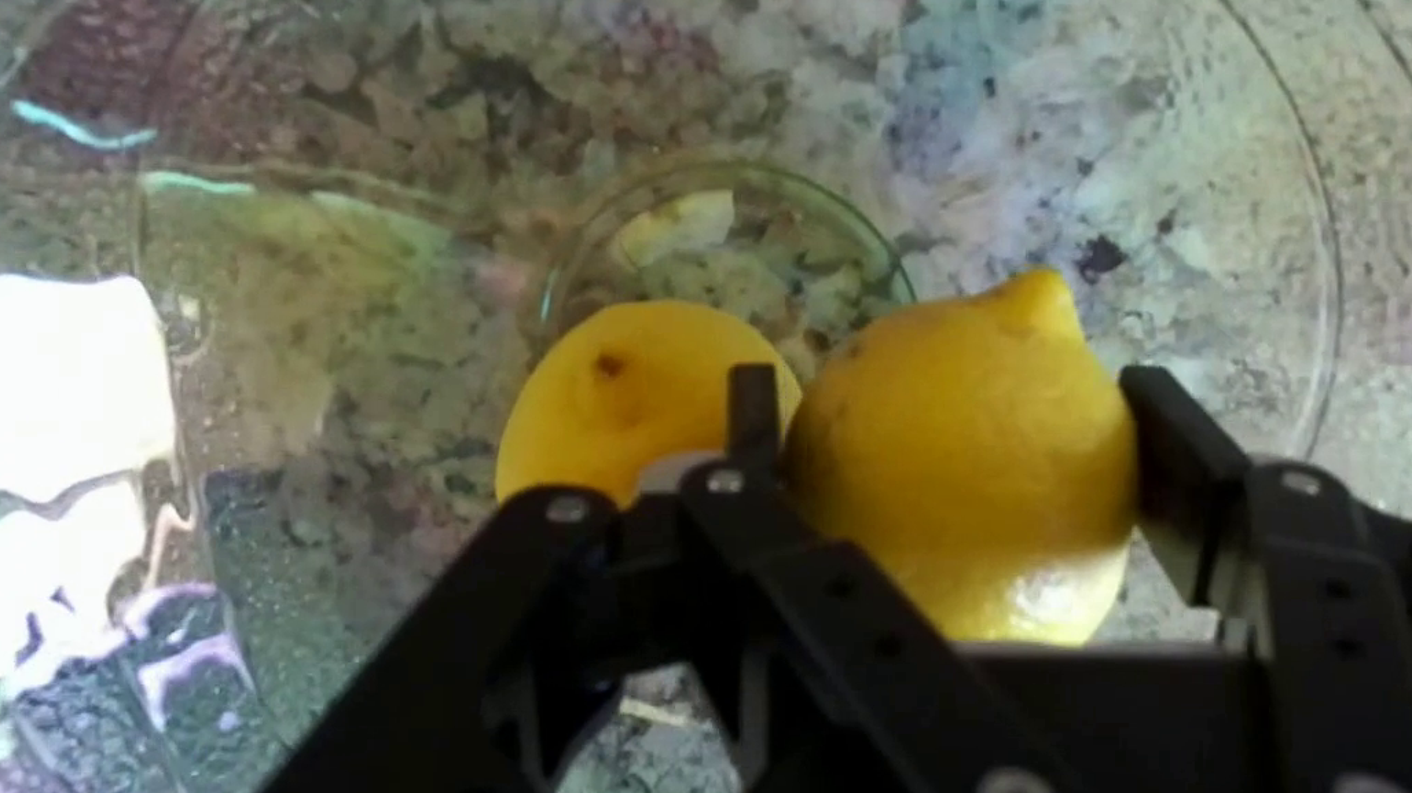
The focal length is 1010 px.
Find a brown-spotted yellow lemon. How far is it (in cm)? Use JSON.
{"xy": [619, 399], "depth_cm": 17.3}
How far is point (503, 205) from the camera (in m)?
0.231
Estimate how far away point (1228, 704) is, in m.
0.090
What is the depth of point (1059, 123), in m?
0.216
